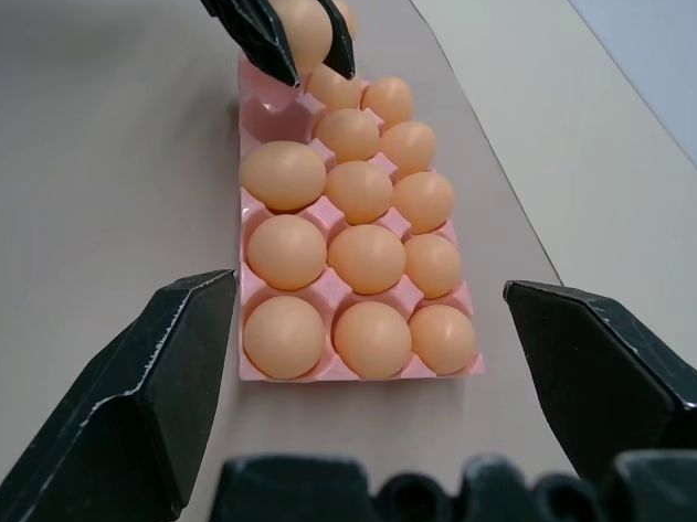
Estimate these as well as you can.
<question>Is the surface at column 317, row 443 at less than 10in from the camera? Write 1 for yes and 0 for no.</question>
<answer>1</answer>
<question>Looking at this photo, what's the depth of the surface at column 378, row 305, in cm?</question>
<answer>22.7cm.</answer>
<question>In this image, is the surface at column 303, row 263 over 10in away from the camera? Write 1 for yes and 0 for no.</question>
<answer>0</answer>
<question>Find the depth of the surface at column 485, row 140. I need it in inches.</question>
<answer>16.4in.</answer>
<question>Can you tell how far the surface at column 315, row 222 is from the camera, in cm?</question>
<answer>24.5cm.</answer>
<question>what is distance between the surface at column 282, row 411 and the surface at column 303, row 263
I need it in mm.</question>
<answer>76mm.</answer>
